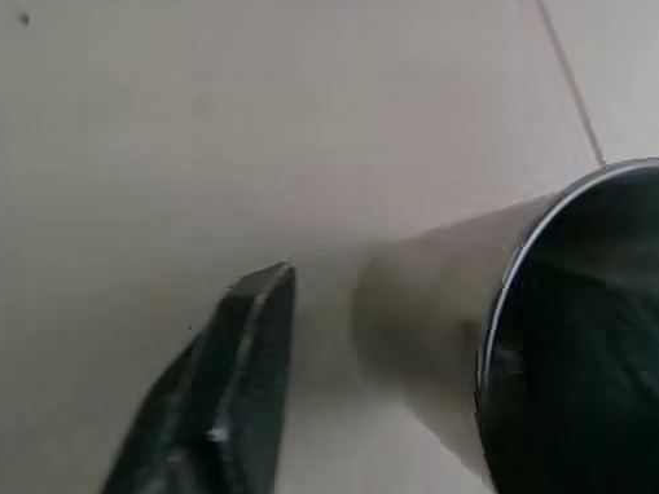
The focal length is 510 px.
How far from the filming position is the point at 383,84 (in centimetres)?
15.7

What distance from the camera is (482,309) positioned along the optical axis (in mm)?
67

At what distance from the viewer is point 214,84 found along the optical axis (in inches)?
5.35

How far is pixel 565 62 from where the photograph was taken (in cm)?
19.6

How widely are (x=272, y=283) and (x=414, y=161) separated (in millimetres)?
88

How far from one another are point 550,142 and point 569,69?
3.7cm

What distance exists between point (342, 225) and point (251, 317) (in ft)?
0.238

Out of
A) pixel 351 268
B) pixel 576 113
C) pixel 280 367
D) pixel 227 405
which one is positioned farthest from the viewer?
pixel 576 113

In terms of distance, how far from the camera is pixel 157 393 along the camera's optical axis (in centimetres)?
6.4

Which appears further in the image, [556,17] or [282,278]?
[556,17]

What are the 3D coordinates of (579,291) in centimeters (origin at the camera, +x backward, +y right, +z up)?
(-7.5, 3.7, -0.7)

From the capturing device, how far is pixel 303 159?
0.462ft

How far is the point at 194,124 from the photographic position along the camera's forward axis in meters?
0.131

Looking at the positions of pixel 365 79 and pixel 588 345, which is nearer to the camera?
pixel 588 345

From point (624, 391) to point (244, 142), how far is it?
105mm

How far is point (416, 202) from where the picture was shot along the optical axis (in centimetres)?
15.2

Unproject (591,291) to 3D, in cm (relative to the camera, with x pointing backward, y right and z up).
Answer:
(-7.4, 3.9, -0.7)
